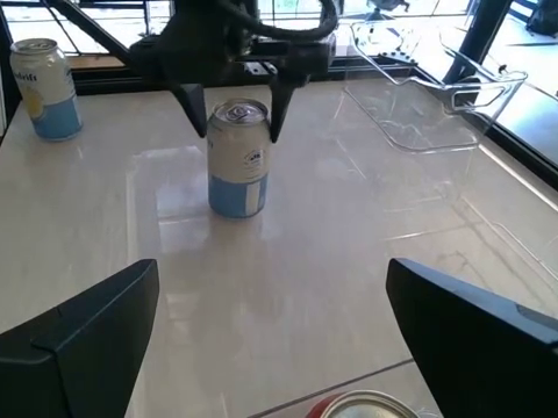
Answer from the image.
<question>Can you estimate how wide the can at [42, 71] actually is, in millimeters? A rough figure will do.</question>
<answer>about 63 mm</answer>
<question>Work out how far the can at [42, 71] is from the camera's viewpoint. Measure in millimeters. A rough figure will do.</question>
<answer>about 461 mm</answer>
